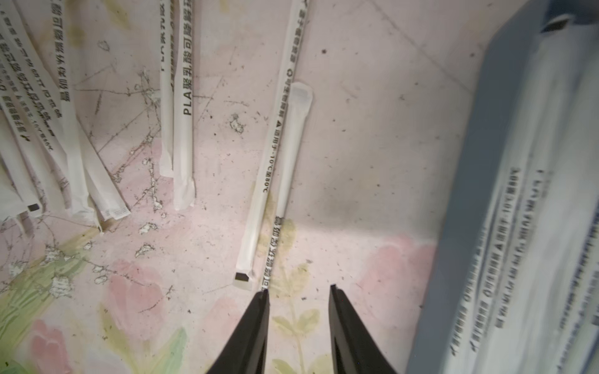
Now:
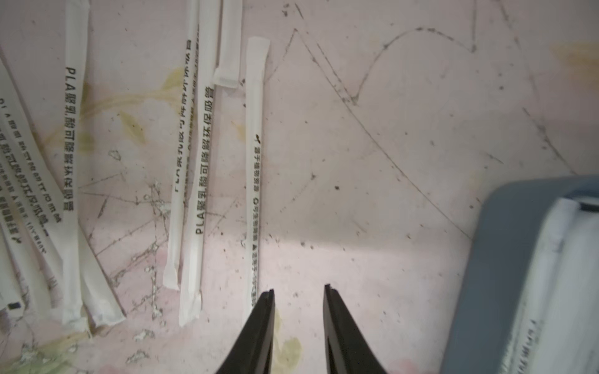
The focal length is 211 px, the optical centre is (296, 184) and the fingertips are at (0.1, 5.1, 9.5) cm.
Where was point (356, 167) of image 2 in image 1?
[343, 24]
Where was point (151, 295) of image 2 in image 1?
[150, 188]
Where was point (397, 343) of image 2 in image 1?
[392, 217]
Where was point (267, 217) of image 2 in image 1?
[254, 94]
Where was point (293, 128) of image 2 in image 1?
out of view
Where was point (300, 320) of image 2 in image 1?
[293, 201]
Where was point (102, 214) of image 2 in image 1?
[99, 110]
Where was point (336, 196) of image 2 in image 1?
[324, 61]
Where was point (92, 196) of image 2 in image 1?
[87, 93]
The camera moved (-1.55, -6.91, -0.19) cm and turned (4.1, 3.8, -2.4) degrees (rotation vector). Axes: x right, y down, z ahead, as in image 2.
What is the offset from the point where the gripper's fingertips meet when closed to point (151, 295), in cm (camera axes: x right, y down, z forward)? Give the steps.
Match in image 1: (150, 188)
Lens distortion: small
Corrected for the turn = (150, 188) rotated by (-4.1, -3.8, 2.4) degrees = (127, 197)
Parallax in y = 197 − 295 = -98 px
Pixels from centre = 197 − 184 = 13 px
Depth = (focal length × move down − pixels from centre × move ahead) ÷ parallax = (211 × (-6.91) − 13 × (-0.19)) ÷ (-98) = (-1458.01 − (-2.47)) ÷ (-98) = -1455.54 ÷ (-98) = 14.9 cm
Right of the camera ≈ -10.3 cm
Down from the camera ≈ 7.4 cm
Offset = (right, down, depth) − fingertips = (-10.3, 7.4, 14.9) − (0.1, 5.1, 9.5) = (-10.4, 2.3, 5.4) cm
Would the fingertips close on that exact spot? no
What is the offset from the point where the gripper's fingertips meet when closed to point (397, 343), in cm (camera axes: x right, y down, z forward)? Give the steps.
Match in image 1: (392, 217)
Lens distortion: small
Corrected for the turn = (392, 217) rotated by (-4.1, -3.8, 2.4) degrees = (375, 235)
Parallax in y = 235 − 343 = -108 px
Pixels from centre = 235 − 184 = 51 px
Depth = (focal length × move down − pixels from centre × move ahead) ÷ parallax = (211 × (-6.91) − 51 × (-0.19)) ÷ (-108) = (-1458.01 − (-9.69)) ÷ (-108) = -1448.32 ÷ (-108) = 13.4 cm
Right of the camera ≈ 6.5 cm
Down from the camera ≈ 9.5 cm
Offset = (right, down, depth) − fingertips = (6.5, 9.5, 13.4) − (0.1, 5.1, 9.5) = (6.4, 4.4, 3.9) cm
Would the fingertips close on that exact spot? no
